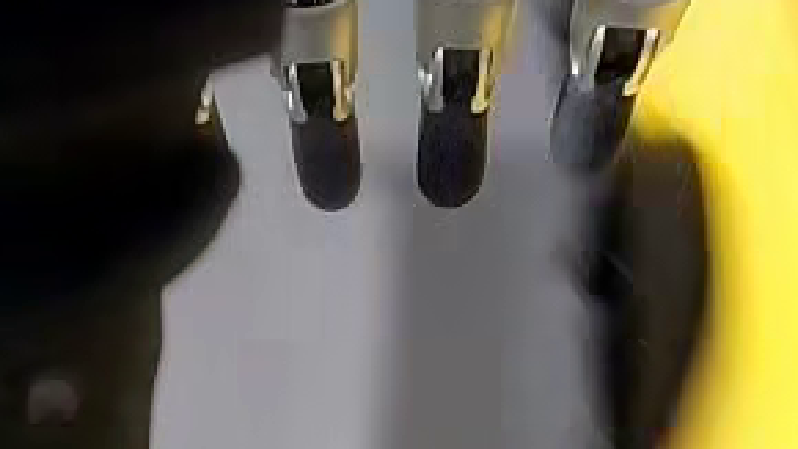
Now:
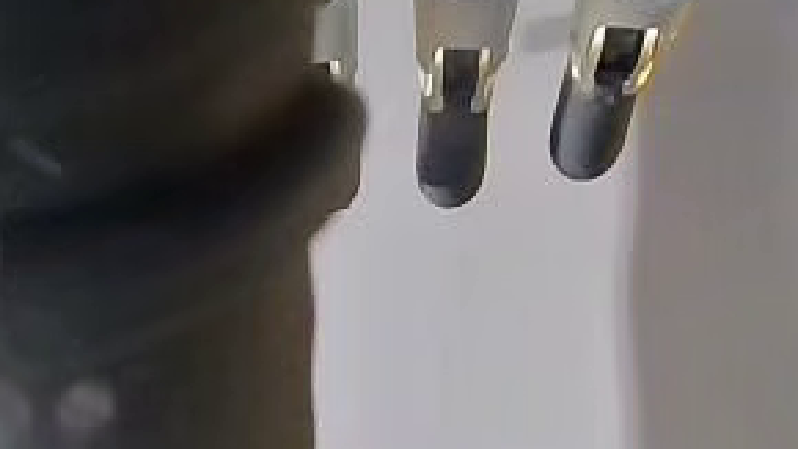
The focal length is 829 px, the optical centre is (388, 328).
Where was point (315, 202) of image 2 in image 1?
on the gripper
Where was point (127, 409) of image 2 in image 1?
on the gripper
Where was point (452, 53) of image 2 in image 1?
on the gripper
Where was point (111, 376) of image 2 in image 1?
on the gripper
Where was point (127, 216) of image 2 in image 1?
on the gripper
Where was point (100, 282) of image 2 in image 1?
on the gripper
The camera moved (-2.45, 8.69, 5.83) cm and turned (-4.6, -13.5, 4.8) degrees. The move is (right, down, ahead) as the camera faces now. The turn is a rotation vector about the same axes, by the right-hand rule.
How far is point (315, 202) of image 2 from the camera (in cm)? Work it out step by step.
In image 1: it moves with the camera, so can't triangulate
Depth by eye ≈ 6.3 cm
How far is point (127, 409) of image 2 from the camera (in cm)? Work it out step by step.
In image 1: it moves with the camera, so can't triangulate
Depth by eye ≈ 6.3 cm
